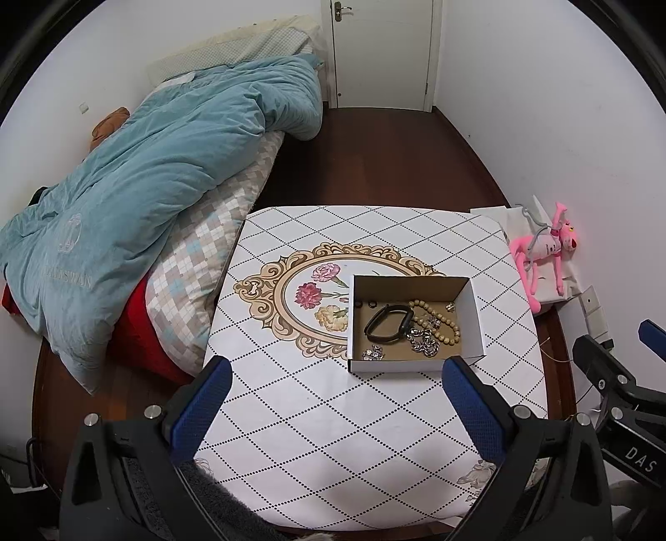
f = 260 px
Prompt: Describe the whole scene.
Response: This is a narrow bedroom with white walls, a dark wood floor and a closed door at the far end. A bed with rumpled bedding runs along the left wall, and a table with a patterned cover stands in front of the camera with an open box of jewelry on it. Black gripper arms with blue pads reach in from the bottom, and a pink plush toy sits by the right wall.

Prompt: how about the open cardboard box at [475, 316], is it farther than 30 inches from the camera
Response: no

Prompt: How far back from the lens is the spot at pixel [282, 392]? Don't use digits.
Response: thirteen inches

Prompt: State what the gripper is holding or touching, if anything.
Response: The gripper doesn't appear to be holding anything.

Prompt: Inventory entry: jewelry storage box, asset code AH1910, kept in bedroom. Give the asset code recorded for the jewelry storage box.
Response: The asset code is AH1910.

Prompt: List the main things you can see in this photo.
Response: In view are a bed, a covered table, an open box of jewelry, a pink plush toy, a white door and black gripper arms with blue pads.

